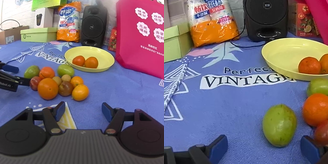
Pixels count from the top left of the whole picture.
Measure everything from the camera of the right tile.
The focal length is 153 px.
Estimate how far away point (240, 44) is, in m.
0.403
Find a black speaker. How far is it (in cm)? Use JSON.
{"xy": [265, 3], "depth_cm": 36.1}
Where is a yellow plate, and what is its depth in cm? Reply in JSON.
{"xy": [285, 53], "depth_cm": 34.7}
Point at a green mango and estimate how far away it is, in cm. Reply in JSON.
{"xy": [279, 125], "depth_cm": 15.1}
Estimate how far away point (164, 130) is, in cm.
17.0
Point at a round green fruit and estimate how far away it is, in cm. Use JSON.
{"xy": [322, 88], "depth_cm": 20.2}
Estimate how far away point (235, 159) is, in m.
0.145
